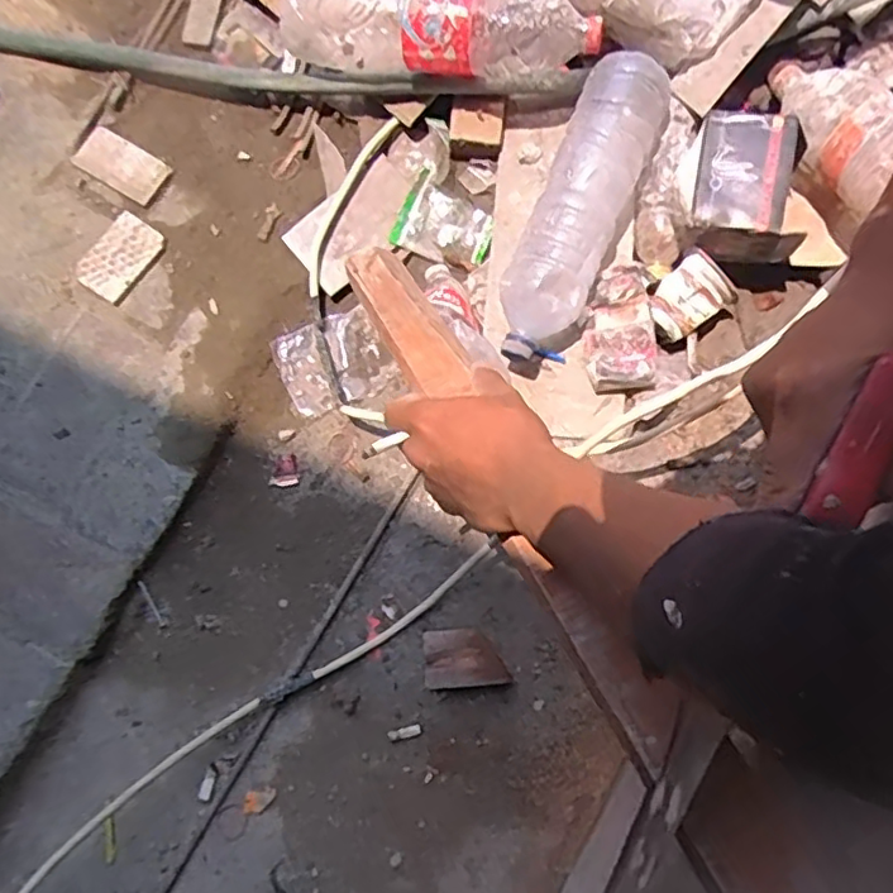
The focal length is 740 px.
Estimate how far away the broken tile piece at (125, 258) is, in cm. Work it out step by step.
Endpoints: (148, 224), (90, 292)
Physical size ≈ 9.8 cm
Apparent size = sqrt((148 - 90)^2 + (292 - 224)^2) = 89 px
Depth = focal length * physical size / apparent size = 740 * 9.8 / 89 = 81.5 cm
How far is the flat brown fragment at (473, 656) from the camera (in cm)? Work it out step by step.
Endpoints: (424, 674), (511, 674)
Physical size ≈ 8.4 cm
Apparent size = 511 - 424 = 87 px
Depth = focal length * physical size / apparent size = 740 * 8.4 / 87 = 71.4 cm
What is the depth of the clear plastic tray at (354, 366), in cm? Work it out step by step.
Endpoints: (284, 387), (385, 347)
Physical size ≈ 11.7 cm
Apparent size = sqrt((385 - 284)^2 + (387 - 347)^2) = 109 px
Depth = focal length * physical size / apparent size = 740 * 11.7 / 109 = 79.4 cm
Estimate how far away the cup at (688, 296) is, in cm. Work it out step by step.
Endpoints: (653, 322), (724, 272)
Physical size ≈ 8.9 cm
Apparent size = sqrt((724 - 653)^2 + (322 - 272)^2) = 87 px
Depth = focal length * physical size / apparent size = 740 * 8.9 / 87 = 75.7 cm
